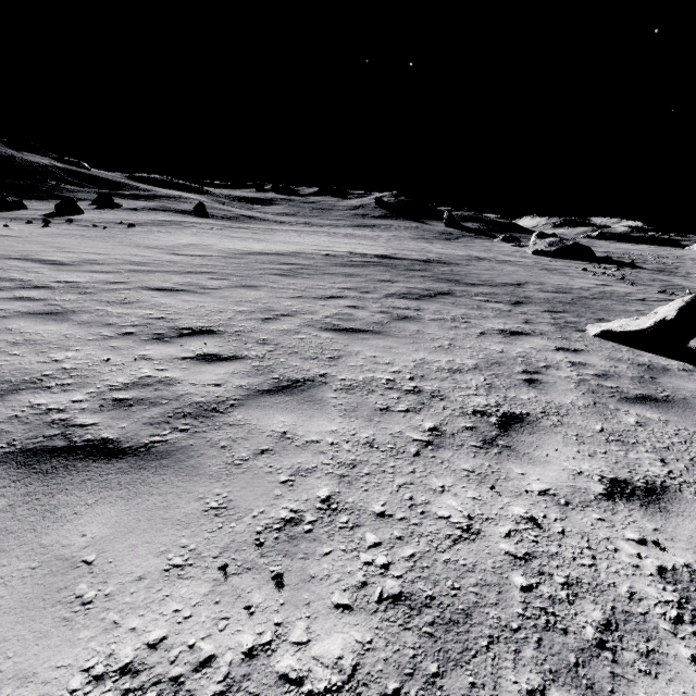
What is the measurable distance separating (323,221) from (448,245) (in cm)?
3059

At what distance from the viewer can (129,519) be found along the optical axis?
1830 millimetres

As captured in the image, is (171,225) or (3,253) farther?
(171,225)

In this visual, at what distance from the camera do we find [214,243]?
59.4ft

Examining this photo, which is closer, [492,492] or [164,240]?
[492,492]

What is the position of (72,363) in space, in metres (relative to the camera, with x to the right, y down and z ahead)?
(-2.82, 0.16, 3.56)

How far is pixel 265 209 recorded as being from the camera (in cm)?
7538

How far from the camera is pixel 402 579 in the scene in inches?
65.4

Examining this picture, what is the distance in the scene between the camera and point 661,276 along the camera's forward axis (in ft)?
83.0

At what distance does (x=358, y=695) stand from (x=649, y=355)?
7.64 m

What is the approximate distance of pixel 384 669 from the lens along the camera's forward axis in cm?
130

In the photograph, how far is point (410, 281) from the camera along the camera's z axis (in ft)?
41.0

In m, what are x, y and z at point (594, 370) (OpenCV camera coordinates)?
(3.66, 0.33, 5.17)

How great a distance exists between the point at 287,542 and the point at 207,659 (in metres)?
0.58

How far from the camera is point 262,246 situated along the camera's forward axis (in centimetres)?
1867

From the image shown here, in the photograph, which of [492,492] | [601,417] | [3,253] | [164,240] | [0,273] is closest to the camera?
[492,492]

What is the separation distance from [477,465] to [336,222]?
63.5 metres

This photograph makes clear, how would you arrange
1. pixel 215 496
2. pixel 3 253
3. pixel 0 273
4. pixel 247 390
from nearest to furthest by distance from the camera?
pixel 215 496
pixel 247 390
pixel 0 273
pixel 3 253

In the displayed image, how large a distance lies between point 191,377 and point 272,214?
68071mm

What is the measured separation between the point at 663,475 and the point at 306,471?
2830 millimetres

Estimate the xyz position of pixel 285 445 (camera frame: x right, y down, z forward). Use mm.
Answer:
(-469, 729, 2607)

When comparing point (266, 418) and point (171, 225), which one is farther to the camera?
point (171, 225)

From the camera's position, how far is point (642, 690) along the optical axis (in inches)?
52.1
